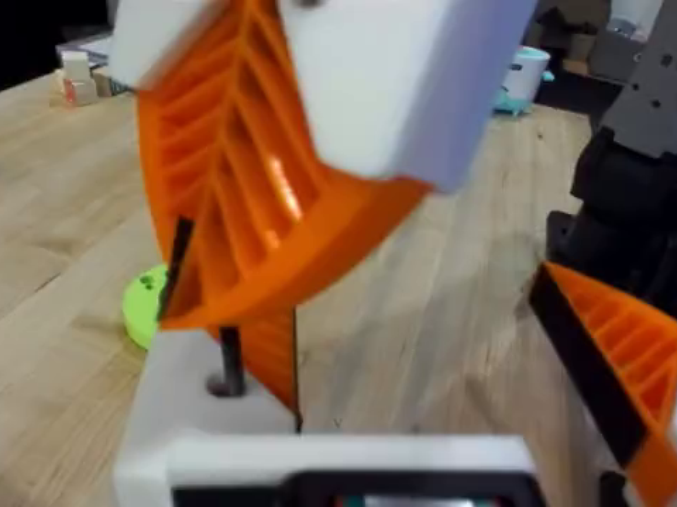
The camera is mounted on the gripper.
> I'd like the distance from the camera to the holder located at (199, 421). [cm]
11.6cm.
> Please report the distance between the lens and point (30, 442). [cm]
27.9cm.
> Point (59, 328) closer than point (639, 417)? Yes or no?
No.
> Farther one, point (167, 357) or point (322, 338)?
Point (322, 338).
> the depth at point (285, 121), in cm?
10.5cm.
